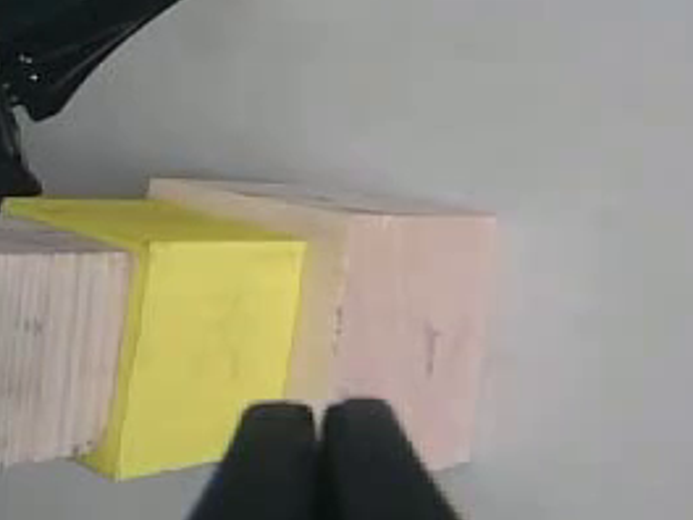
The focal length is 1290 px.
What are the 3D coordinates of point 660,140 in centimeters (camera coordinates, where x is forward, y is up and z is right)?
(39.4, 3.6, 9.5)

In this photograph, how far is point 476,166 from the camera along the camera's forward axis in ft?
1.42

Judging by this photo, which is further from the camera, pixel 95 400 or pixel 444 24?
pixel 444 24

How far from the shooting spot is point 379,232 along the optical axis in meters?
0.39

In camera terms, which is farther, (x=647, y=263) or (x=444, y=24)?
(x=444, y=24)

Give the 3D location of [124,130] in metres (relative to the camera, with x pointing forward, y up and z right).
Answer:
(0.533, 0.054, -0.092)

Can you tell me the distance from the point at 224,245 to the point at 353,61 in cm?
13.3

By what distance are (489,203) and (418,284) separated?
0.149ft

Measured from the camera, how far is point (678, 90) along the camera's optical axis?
39.0 cm

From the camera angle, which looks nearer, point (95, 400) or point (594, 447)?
point (95, 400)

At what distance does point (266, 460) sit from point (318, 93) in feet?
1.23

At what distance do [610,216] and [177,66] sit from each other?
19.6cm

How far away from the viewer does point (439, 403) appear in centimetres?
41.6

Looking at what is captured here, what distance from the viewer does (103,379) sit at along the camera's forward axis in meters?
0.33

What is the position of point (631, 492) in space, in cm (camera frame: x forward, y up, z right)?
(40.3, -6.9, 8.5)

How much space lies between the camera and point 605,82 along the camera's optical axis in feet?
1.32

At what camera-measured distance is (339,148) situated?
466mm

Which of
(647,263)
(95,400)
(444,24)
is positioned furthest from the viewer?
(444,24)

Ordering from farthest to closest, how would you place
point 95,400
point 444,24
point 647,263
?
point 444,24, point 647,263, point 95,400

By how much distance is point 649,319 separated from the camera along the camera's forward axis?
1.305 feet

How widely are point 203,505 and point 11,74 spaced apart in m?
0.36

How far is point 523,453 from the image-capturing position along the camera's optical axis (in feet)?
1.39

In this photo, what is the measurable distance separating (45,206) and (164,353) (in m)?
0.06
